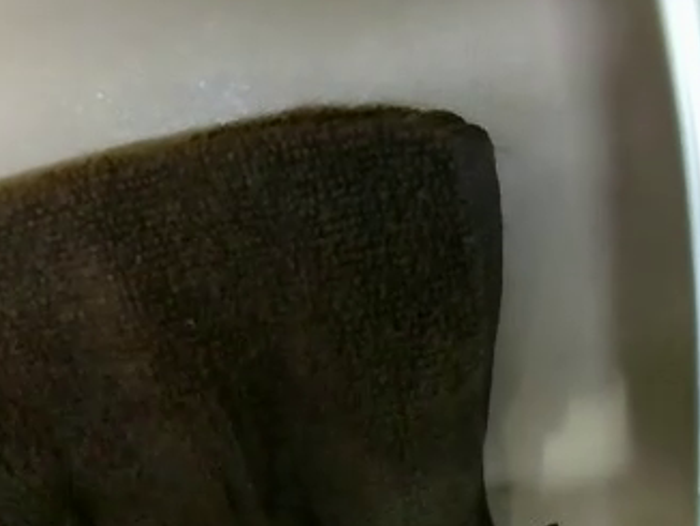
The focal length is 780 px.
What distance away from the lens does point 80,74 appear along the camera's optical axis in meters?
0.127

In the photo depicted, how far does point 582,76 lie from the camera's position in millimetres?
131

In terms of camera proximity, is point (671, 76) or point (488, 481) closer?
point (671, 76)

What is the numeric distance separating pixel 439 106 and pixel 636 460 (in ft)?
0.273

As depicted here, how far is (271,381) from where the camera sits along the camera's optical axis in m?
0.137

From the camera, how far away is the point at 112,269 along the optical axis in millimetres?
131

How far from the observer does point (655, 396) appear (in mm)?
148

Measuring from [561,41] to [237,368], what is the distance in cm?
8.1

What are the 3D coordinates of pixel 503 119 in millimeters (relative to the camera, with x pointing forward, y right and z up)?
(133, 27, 25)

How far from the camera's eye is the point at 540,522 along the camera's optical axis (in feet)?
0.507

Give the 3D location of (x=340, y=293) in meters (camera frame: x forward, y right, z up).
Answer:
(0.134, -0.002, -0.005)

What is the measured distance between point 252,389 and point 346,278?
0.087ft

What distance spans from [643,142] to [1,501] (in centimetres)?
14.2

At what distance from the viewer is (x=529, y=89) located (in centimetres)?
13.1

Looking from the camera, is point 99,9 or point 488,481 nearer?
point 99,9

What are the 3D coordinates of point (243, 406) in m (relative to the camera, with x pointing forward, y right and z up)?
(0.139, -0.019, -0.026)

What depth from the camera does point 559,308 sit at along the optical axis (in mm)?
142

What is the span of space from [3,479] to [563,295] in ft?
0.377

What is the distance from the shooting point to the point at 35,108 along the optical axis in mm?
128

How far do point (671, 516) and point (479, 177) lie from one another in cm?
8.9

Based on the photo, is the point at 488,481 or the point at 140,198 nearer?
the point at 140,198
